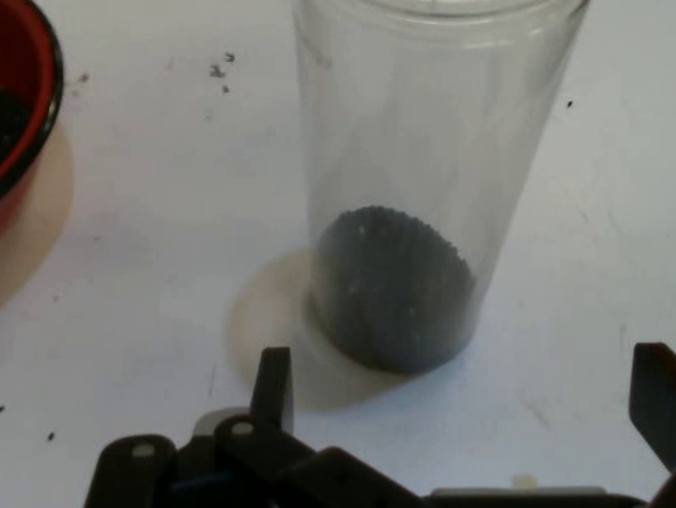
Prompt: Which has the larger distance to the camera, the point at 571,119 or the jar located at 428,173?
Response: the point at 571,119

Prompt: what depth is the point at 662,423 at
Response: approx. 16.0 centimeters

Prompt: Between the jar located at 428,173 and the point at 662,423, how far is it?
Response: approx. 7.3 centimeters

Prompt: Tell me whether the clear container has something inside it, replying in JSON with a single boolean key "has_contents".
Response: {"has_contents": true}

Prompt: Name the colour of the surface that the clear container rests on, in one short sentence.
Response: The surface is white.

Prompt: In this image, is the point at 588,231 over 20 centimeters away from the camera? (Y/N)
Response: Y

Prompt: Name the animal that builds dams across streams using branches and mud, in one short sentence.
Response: The beaver builds dams across streams.

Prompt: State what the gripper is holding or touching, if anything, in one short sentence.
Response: The gripper isn't holding anything.

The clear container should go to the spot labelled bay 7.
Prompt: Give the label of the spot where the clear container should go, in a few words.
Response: Bay 7

